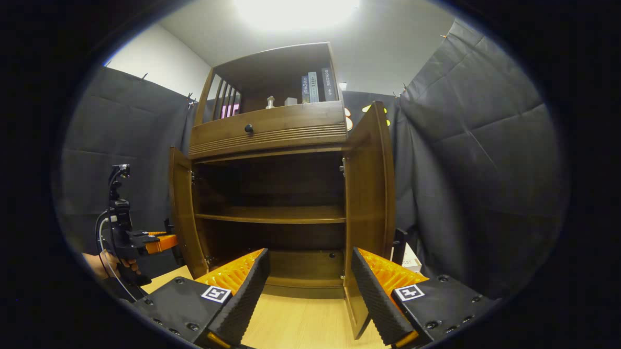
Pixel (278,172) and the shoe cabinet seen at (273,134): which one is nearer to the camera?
The shoe cabinet seen at (273,134).

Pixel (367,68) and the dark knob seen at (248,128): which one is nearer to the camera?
The dark knob seen at (248,128).

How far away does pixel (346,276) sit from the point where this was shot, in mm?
415 millimeters.

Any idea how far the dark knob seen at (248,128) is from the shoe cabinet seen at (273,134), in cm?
7.7 centimeters.

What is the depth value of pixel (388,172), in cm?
16.2 centimeters.

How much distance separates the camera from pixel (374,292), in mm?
72 millimeters.

